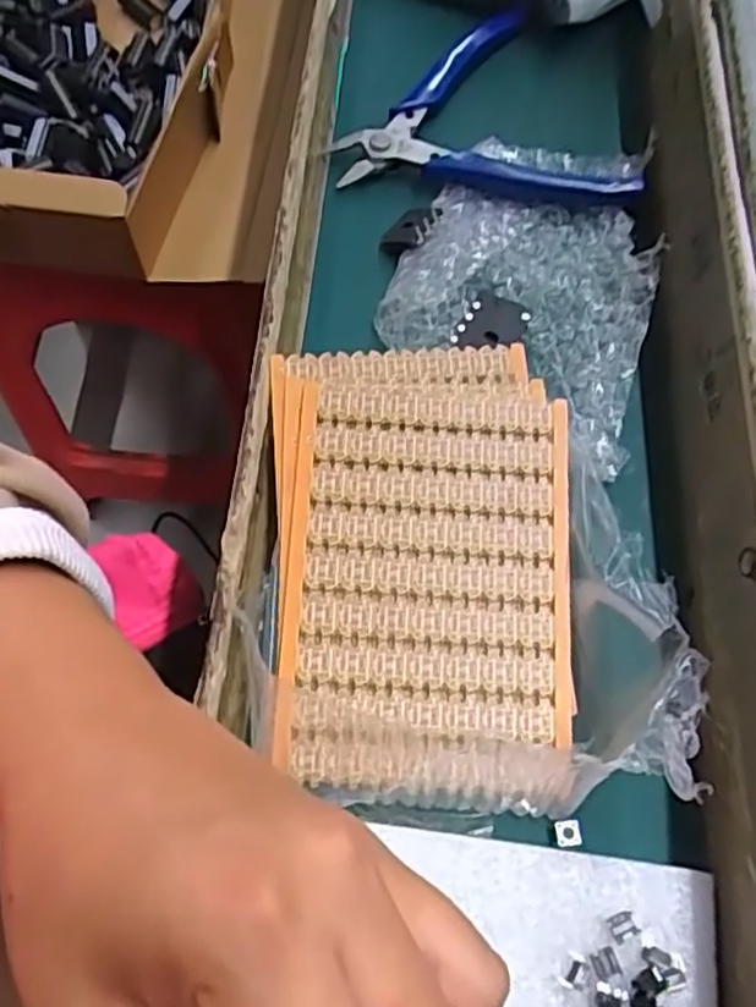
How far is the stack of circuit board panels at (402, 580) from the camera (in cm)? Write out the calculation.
Edge pixels: (420, 350), (420, 806)
Actual size parallel to the image plane ≈ 14.0 cm
Size in the image = 806 − 350 = 456 px
Focal length ≈ 810 px
Distance from the camera = focal length × actual size / size in the image = 810 × 14.0 / 456 = 24.9 cm
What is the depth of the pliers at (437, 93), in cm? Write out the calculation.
Edge pixels: (337, 182), (643, 182)
Actual size parallel to the image plane ≈ 13.3 cm
Size in the image = 643 − 337 = 306 px
Distance from the camera = focal length × actual size / size in the image = 810 × 13.3 / 306 = 35.2 cm
